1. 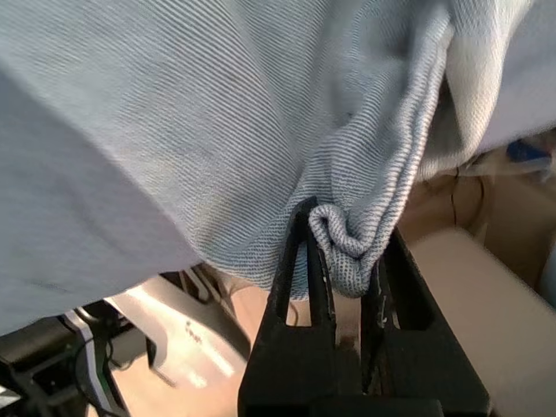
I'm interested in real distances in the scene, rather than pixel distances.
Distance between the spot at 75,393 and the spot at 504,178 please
Somewhere around 1.131 metres.

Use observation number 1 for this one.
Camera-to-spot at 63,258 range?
Close to 0.163 metres.

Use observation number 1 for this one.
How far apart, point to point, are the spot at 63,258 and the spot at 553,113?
Roughly 0.320 metres in a straight line.

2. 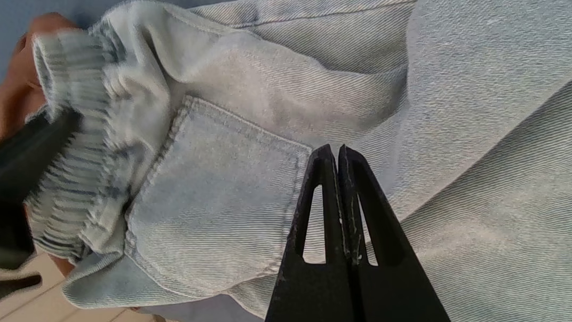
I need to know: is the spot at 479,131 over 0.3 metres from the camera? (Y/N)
N

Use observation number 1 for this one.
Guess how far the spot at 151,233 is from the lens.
Looks like 0.173 metres.

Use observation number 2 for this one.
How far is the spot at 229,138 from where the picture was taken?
The spot at 229,138 sits about 0.254 metres away.

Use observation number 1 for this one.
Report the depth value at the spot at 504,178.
0.981 metres or so.

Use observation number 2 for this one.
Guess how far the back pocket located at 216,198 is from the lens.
The back pocket located at 216,198 sits about 0.243 metres away.

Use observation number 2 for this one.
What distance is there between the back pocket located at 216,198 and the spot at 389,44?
Around 0.149 metres, point to point.

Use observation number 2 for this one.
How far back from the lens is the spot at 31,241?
It's about 0.243 metres away.

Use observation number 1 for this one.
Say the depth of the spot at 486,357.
0.771 metres, roughly.

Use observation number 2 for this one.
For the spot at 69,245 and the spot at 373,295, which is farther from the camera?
The spot at 69,245 is farther.

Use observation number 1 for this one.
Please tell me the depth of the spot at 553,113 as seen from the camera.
Close to 0.258 metres.

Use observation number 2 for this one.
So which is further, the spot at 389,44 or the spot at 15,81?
Probably the spot at 15,81.

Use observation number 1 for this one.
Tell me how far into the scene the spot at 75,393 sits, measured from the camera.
0.744 metres, roughly.

